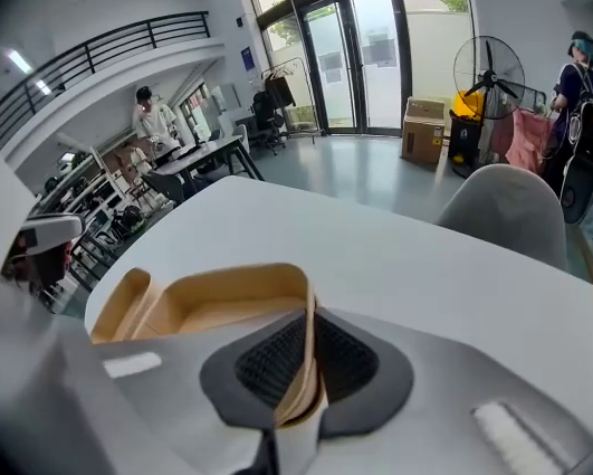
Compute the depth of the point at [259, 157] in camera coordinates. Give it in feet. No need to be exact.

10 ft

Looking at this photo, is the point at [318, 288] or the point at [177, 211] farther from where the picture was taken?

The point at [177, 211]

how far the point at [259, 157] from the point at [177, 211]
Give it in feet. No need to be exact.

10 ft

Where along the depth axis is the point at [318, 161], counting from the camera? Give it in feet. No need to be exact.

8 ft

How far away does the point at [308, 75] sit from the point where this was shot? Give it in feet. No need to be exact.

8 ft

